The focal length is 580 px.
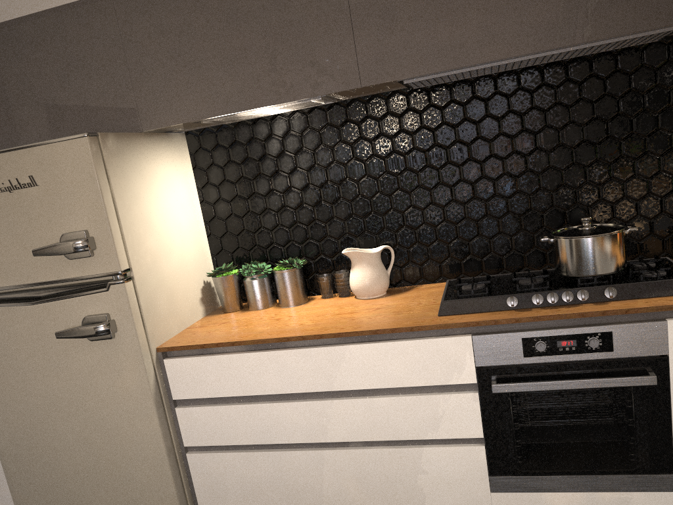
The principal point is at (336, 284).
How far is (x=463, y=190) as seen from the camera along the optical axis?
7.91ft

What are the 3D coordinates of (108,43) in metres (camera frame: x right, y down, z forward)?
(-0.89, -0.94, 2.27)

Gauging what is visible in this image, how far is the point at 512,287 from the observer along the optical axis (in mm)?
2097

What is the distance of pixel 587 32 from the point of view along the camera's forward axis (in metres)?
1.87

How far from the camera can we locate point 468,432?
203cm

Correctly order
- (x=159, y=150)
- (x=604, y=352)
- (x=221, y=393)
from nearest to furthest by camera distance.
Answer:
(x=604, y=352) → (x=221, y=393) → (x=159, y=150)

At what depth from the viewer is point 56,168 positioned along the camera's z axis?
6.75ft

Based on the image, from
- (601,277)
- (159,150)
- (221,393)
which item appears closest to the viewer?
(601,277)

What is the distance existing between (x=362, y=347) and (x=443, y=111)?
3.38ft

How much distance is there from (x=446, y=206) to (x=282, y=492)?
1.34 m

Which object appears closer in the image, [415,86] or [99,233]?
[99,233]

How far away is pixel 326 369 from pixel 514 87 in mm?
1313

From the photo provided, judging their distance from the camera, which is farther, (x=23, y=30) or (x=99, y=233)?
(x=23, y=30)

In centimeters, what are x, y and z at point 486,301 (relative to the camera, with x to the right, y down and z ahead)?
(52, 6, 201)

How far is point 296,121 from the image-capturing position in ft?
8.24

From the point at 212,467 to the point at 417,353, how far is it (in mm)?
979

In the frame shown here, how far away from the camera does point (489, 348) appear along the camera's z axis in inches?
76.4

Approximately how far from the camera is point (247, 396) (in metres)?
2.24

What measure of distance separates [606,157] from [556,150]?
0.60 ft

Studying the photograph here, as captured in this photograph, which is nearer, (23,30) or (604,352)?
(604,352)

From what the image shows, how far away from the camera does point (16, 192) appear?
2.12m

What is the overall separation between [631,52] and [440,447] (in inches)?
63.2

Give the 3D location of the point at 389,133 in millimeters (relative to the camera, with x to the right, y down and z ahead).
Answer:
(221, -632, 2430)
